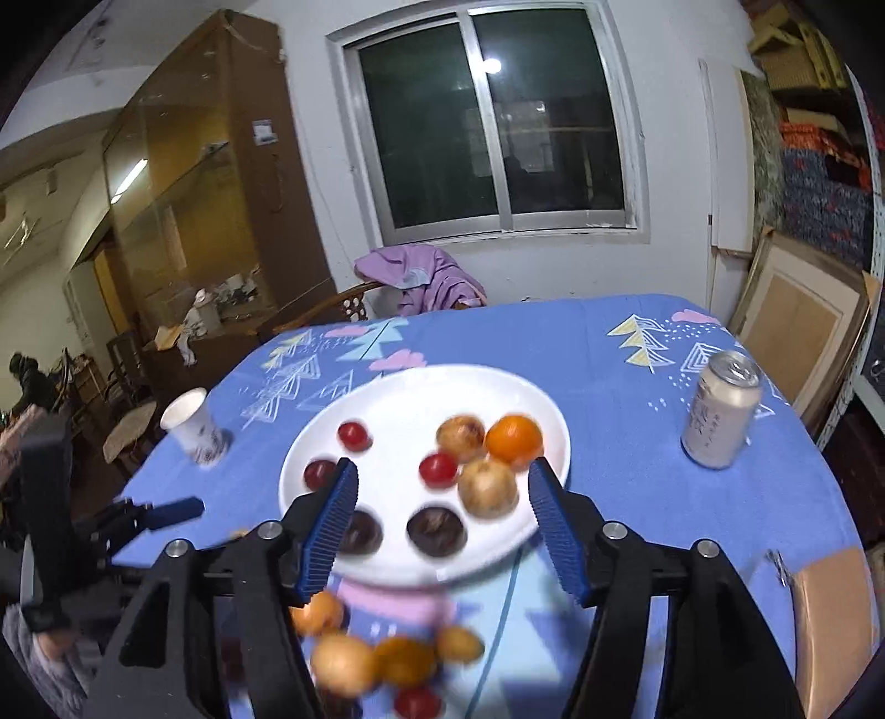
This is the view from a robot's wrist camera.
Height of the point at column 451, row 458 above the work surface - 31 millimetres
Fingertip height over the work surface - 132 millimetres
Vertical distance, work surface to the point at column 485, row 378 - 27 millimetres
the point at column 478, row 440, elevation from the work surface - 34 millimetres
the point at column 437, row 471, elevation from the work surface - 29 millimetres
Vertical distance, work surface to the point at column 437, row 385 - 20 millimetres
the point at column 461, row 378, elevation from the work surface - 25 millimetres
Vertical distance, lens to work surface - 232 millimetres
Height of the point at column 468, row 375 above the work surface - 28 millimetres
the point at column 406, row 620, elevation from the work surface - 0 millimetres
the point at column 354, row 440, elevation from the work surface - 25 millimetres
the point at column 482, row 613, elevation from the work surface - 0 millimetres
